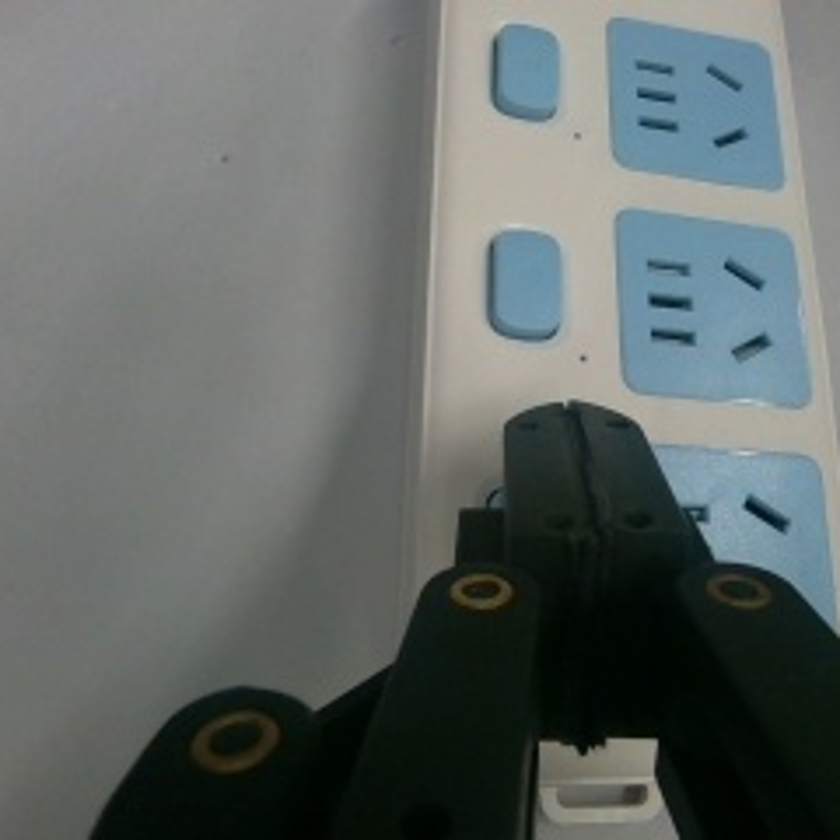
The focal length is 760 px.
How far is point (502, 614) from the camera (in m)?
0.07
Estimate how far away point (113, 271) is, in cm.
14.2
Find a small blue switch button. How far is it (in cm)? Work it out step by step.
Location: (526, 281)
Edges: (491, 287), (561, 287)
Size in pixels = 561 - 491 = 70 px
Actual size ≈ 1.2 cm
Distance = focal length × actual size / size in pixels = 760 × 1.2 / 70 = 13.0 cm
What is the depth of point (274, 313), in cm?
14.6
